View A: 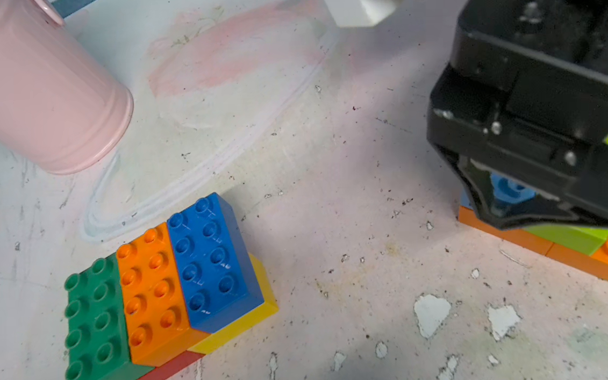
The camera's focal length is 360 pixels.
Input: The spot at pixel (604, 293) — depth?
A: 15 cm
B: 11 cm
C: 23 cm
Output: A
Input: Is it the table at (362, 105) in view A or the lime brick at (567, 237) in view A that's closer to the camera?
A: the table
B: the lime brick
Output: B
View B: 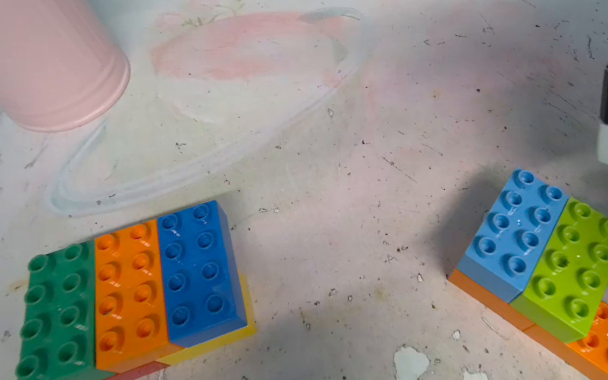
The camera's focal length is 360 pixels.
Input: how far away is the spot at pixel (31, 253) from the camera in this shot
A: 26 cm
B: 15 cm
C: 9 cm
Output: A
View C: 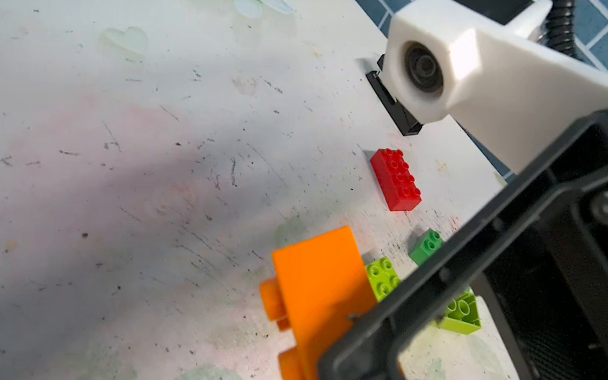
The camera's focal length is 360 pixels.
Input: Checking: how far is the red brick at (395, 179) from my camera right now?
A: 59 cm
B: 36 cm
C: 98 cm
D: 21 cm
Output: B
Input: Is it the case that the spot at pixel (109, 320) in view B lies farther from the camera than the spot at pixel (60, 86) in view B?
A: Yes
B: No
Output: B
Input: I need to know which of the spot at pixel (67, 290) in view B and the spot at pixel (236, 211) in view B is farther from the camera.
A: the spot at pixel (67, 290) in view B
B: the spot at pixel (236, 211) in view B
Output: B
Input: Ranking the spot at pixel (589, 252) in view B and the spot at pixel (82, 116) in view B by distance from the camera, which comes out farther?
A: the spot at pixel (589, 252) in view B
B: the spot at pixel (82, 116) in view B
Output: B
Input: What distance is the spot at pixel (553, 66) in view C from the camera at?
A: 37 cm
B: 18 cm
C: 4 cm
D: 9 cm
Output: D
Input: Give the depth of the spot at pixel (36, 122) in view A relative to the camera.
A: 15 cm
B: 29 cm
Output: B
